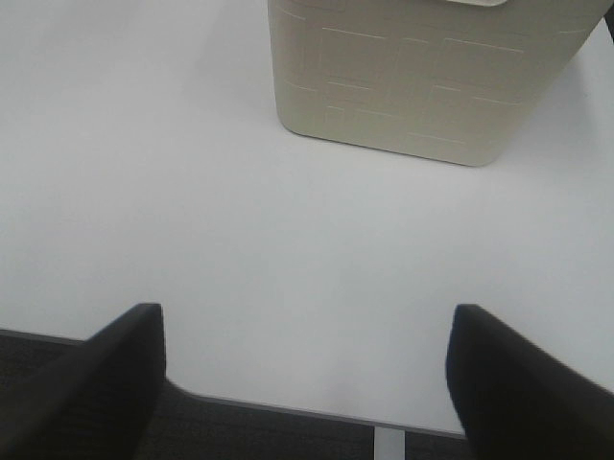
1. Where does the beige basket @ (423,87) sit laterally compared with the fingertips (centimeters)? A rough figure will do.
Right: 10 centimeters.
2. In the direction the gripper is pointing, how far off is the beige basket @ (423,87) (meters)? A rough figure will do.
0.30 meters.
